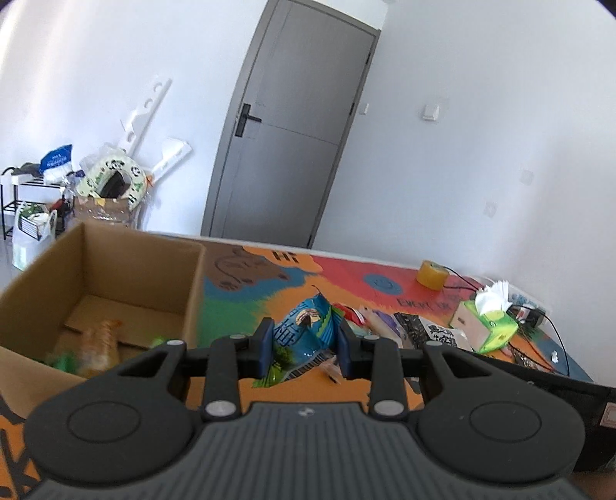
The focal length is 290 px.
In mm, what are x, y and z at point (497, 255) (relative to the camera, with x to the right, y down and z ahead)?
(693, -6, 866)

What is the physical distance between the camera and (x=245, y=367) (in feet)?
0.315

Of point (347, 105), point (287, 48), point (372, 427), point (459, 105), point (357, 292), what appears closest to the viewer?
point (372, 427)

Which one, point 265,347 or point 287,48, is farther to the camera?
point 287,48

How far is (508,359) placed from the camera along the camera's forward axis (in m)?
0.437

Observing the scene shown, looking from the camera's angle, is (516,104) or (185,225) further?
(185,225)

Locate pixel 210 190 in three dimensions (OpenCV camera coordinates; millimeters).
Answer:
(-640, -445, 1826)

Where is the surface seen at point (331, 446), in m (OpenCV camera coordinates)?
(0.005, 0.038, 0.048)

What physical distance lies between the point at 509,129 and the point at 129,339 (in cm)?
125.5

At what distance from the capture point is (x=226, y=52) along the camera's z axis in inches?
56.58

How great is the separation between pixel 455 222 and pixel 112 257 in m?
1.162

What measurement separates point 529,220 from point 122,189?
6.370ft

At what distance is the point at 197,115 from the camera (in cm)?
157.6

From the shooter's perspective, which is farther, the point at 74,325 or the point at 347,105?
the point at 347,105

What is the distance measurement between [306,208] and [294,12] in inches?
58.85

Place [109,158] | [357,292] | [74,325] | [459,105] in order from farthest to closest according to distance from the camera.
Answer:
[109,158]
[459,105]
[357,292]
[74,325]

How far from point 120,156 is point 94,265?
1341 mm

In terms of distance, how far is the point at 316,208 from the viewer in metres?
2.179

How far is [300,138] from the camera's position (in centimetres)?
188.1

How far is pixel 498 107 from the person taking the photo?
84.2cm

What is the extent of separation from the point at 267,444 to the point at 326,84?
2.118 metres

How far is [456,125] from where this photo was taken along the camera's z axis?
1.061 meters

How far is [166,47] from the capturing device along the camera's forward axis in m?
1.283
